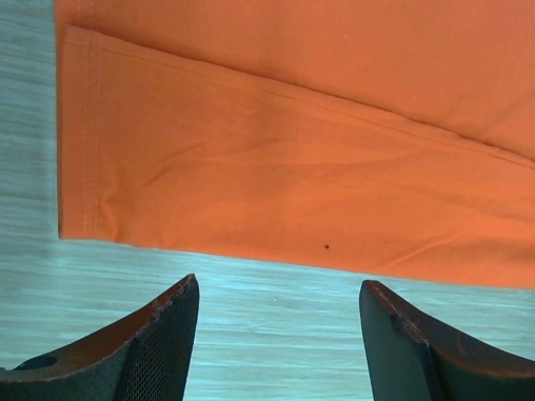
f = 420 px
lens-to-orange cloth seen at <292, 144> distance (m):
0.25
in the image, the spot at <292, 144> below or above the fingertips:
above
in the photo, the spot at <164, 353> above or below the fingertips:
below
